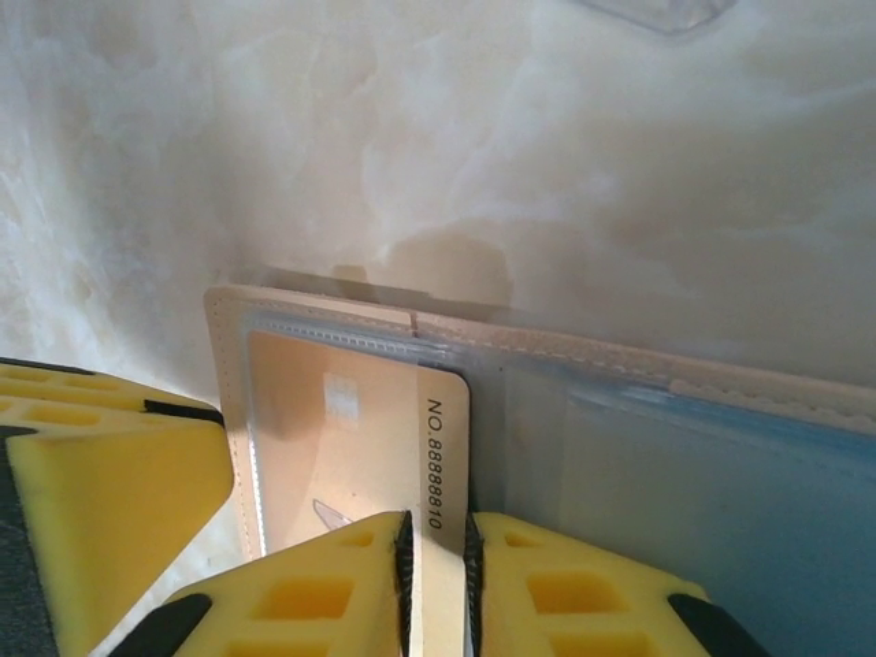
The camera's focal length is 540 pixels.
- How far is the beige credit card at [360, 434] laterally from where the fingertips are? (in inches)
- For the beige credit card at [360, 434]: 0.6 inches left.
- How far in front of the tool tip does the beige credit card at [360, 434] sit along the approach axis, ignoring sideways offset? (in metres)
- Approx. 0.014 metres.
